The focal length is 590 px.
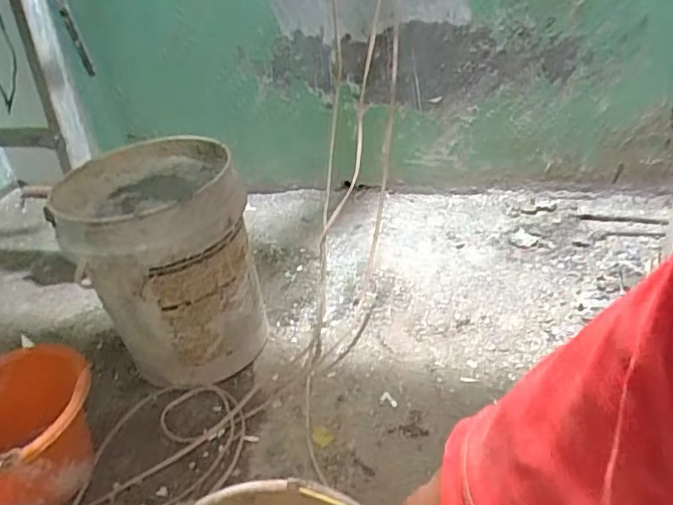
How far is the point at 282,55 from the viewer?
1.43m

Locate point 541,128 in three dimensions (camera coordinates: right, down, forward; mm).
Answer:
(471, -285, 1328)

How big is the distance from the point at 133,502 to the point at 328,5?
3.425ft

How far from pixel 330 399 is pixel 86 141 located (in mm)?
824

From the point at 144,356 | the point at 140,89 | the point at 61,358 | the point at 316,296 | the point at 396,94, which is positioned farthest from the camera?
the point at 140,89

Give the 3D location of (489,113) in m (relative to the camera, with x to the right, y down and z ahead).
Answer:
(0.359, -0.327, 1.363)

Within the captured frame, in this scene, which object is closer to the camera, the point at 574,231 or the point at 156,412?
the point at 156,412

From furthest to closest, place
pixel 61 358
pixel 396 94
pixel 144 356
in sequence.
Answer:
pixel 396 94 → pixel 144 356 → pixel 61 358

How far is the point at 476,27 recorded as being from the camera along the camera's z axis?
1.24 meters

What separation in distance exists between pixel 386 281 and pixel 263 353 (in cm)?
32.5

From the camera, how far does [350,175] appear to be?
1546mm

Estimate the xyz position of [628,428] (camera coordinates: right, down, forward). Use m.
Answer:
(0.101, 0.061, 0.199)

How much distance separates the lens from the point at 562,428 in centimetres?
22.4

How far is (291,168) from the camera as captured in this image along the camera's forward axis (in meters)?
1.62

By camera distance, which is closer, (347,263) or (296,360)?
(296,360)

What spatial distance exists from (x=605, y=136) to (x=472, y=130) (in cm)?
29.7

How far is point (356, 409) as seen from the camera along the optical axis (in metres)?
0.99

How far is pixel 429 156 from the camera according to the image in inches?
58.58

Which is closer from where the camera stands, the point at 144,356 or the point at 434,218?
the point at 144,356

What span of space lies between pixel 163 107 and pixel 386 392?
3.507 ft

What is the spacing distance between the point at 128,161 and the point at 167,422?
466 mm

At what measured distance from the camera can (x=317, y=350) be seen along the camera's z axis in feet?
3.65

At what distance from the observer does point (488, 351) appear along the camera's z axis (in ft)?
3.49
